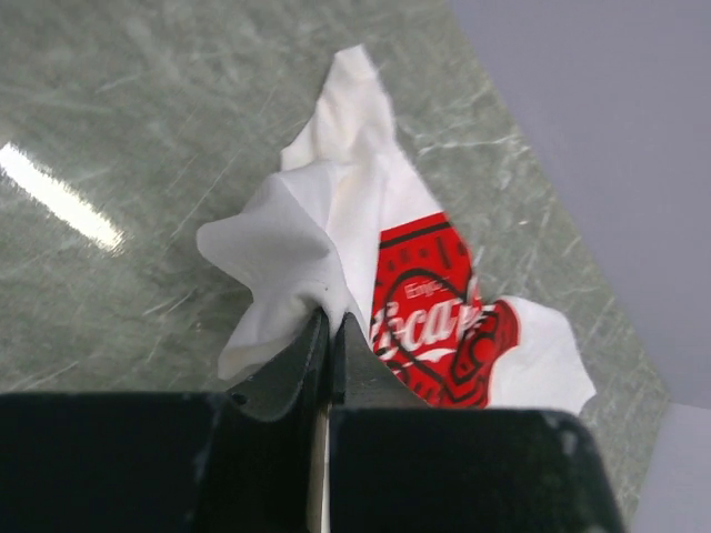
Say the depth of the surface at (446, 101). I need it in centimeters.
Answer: 48.4 cm.
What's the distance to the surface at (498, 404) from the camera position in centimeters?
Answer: 54.0 cm.
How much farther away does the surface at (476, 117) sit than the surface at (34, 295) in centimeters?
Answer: 24.7 cm.
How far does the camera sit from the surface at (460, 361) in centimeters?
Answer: 45.0 cm.
